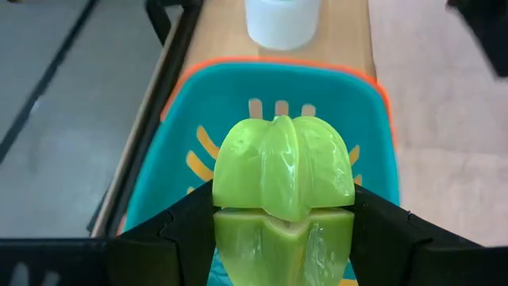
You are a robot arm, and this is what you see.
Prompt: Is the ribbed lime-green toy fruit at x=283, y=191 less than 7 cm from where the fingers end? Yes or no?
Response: Yes

